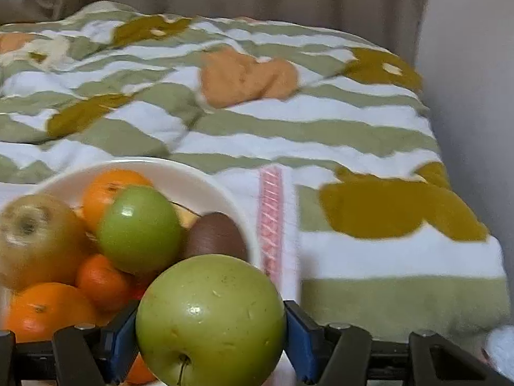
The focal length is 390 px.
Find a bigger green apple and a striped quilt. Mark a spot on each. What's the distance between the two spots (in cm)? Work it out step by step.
Bigger green apple: at (210, 319), depth ≈ 11.0 cm
Striped quilt: at (397, 258), depth ≈ 39.9 cm
Offset across the image ≈ 20.9 cm
Depth offset = 39.9 - 11.0 = 28.9 cm
Total distance = √(offset across the image² + depth offset²) = √(20.9² + 28.9²) = 35.7 cm
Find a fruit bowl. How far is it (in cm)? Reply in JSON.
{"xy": [184, 185], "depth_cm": 30.7}
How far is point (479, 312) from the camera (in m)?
0.359
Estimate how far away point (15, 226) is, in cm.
22.9
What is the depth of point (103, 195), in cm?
26.5
